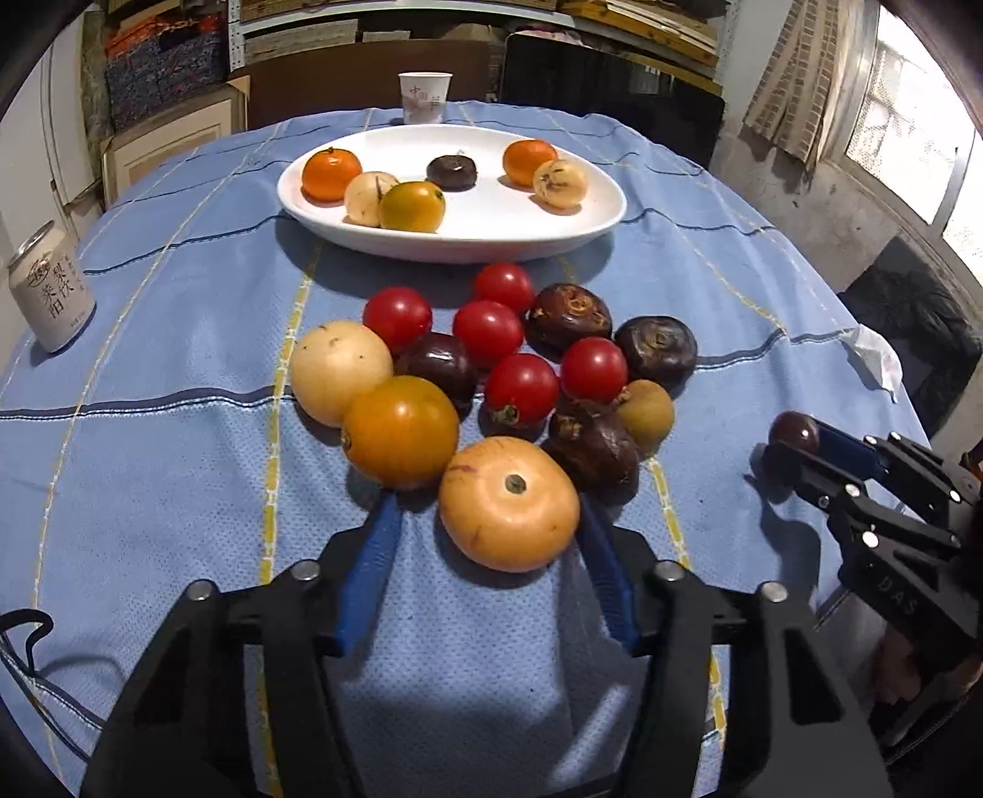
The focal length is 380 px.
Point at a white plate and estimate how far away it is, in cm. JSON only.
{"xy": [489, 223], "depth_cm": 23.7}
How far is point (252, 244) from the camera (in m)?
0.213
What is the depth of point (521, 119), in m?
0.497
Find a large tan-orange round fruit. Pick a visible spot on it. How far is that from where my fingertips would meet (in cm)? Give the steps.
Where the fingertips would meet: pixel (485, 503), depth ≈ 13.1 cm
Large tan-orange round fruit: pixel (510, 505), depth ≈ 10.1 cm
Ahead = object depth − fingertip depth = 10.1 − 13.1 = -3.0 cm
Right of the fingertips ≈ 0.7 cm
Down from the fingertips ≈ -0.7 cm
Distance = √(ahead² + right² + down²) = √((-3.0)² + 0.7² + (-0.7)²) = 3.2 cm
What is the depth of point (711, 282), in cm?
24.9
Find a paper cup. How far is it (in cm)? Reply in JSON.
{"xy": [424, 89], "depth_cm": 36.7}
